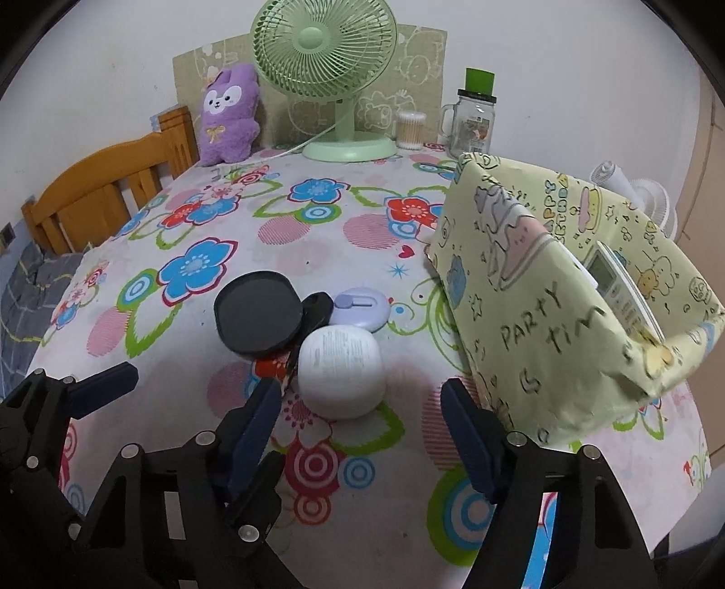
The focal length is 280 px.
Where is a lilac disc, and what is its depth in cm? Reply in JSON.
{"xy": [360, 308], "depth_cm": 17.5}
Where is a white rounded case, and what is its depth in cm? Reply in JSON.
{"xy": [341, 372], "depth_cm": 13.2}
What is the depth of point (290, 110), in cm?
46.8
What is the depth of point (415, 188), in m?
0.332
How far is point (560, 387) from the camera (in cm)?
7.0
